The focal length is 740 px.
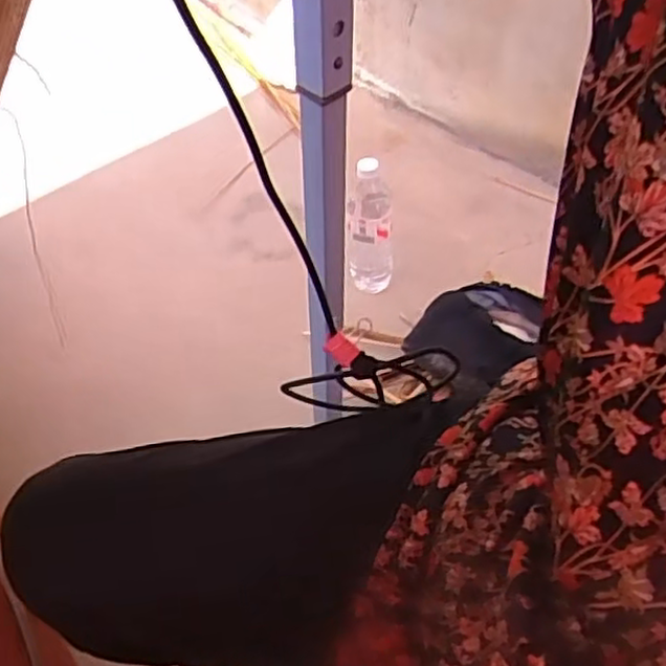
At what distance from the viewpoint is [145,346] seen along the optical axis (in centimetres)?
116.7

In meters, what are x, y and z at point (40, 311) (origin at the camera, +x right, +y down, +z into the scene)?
(-0.481, -0.035, 1.187)

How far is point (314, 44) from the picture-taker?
500mm

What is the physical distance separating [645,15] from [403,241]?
1.11m

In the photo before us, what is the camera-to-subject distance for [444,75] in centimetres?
149.0

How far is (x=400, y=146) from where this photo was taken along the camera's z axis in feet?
5.17

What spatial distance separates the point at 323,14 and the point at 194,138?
3.725 ft

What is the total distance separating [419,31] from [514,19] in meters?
0.33

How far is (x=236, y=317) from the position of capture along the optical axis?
3.926 feet

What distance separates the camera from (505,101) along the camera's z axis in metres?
1.36

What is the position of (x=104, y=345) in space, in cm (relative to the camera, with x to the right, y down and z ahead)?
(-36.6, 1.9, 116.1)

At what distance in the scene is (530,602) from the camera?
1.090ft

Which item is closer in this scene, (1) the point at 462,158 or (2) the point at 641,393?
(2) the point at 641,393

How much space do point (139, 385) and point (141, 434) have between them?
3.13 inches

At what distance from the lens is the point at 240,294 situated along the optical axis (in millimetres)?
1220

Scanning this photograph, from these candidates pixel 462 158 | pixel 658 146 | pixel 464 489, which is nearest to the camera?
pixel 658 146

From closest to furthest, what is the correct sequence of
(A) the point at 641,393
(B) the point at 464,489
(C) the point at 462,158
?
(A) the point at 641,393 < (B) the point at 464,489 < (C) the point at 462,158

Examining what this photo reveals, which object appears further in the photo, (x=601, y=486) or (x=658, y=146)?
(x=601, y=486)

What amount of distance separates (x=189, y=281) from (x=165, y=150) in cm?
43.7

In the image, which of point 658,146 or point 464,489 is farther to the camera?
point 464,489

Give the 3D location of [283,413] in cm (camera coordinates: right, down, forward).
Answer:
(-7.7, 12.4, 113.4)

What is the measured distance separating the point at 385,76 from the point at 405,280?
22.97 inches

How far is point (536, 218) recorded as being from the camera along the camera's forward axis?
1.31 meters
